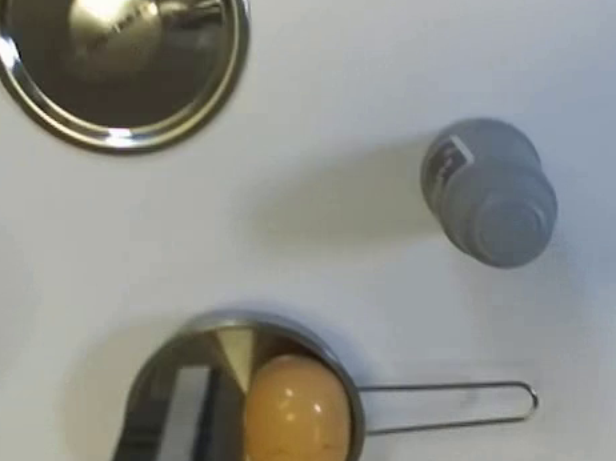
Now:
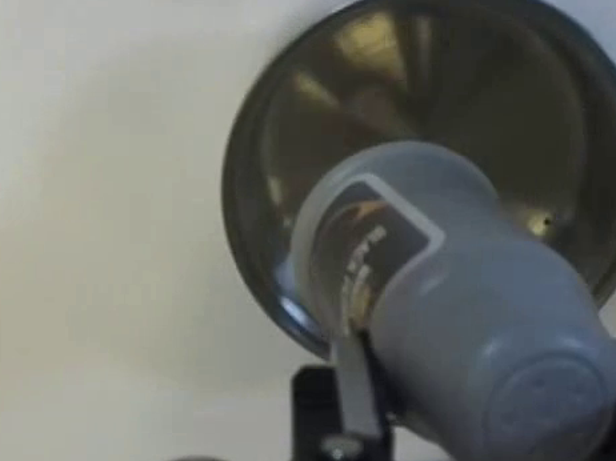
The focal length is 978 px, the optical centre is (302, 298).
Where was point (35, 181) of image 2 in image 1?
out of view
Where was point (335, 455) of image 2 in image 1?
on the gripper
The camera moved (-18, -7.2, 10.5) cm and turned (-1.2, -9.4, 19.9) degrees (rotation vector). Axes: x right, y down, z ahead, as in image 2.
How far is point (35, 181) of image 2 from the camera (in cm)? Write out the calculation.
In image 1: out of view, so can't triangulate
Depth ≈ 27.8 cm
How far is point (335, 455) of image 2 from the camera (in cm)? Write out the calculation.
In image 1: it moves with the camera, so can't triangulate
Depth ≈ 12.5 cm
